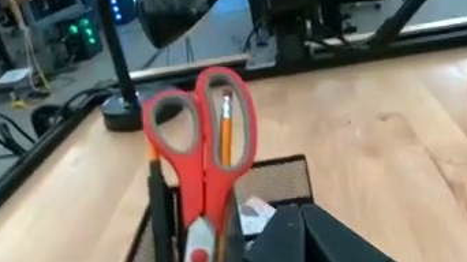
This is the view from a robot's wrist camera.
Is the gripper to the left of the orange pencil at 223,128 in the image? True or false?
False.
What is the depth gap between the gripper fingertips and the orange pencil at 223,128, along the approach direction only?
About 169 mm.
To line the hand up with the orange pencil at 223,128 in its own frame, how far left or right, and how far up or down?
Left 32 mm; down 32 mm.
